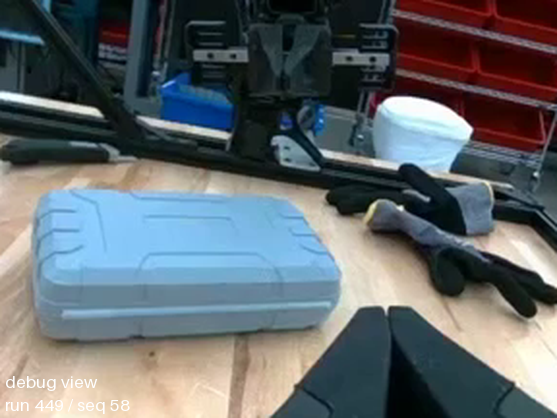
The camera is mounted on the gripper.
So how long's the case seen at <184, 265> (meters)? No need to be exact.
Maybe 0.18 m.

